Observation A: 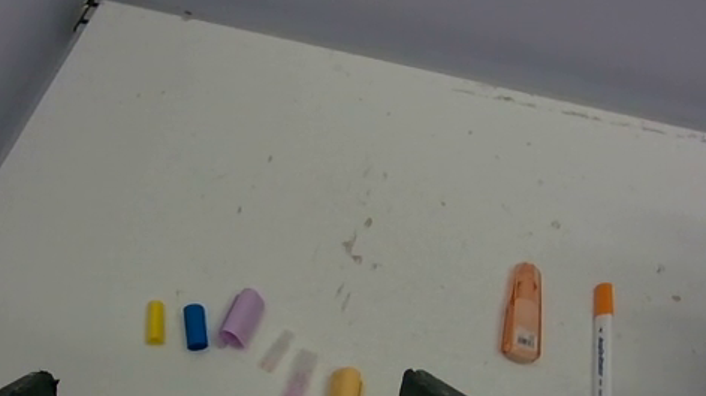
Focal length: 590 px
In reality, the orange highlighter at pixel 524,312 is 2.8 cm wide.
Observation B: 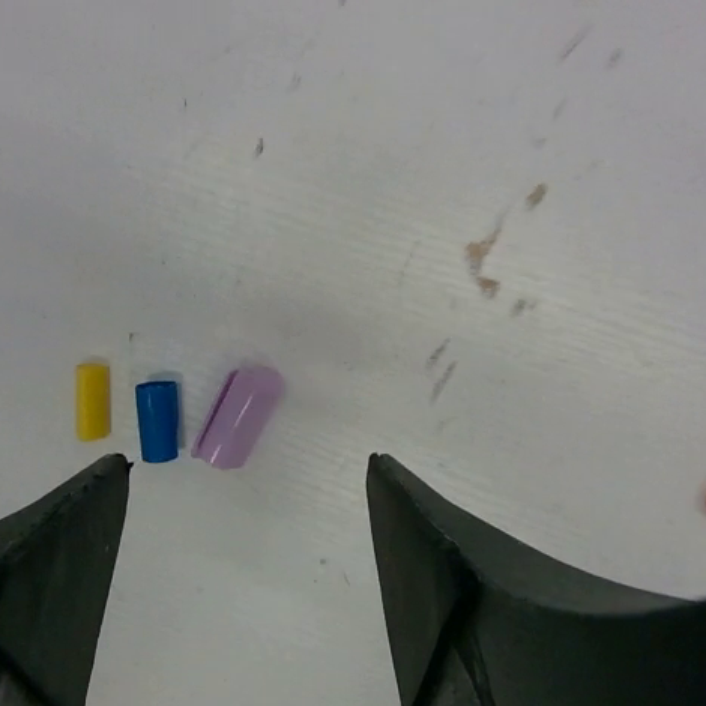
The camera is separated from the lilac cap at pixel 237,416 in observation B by 22.2 cm.
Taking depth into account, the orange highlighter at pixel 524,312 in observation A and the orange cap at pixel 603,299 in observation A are 7.4 cm apart.
